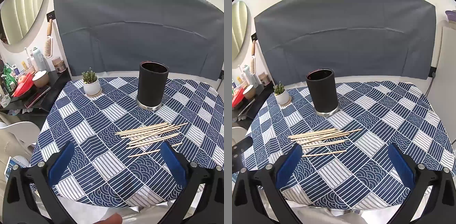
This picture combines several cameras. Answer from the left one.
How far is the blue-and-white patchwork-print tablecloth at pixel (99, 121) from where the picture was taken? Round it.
39 centimeters.
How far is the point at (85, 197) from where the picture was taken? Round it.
22 centimeters.
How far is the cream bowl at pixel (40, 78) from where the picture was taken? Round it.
46 centimeters.
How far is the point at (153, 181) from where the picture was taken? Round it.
23 centimeters.
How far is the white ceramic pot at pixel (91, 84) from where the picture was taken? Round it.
44 centimeters.
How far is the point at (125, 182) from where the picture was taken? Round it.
24 centimeters.
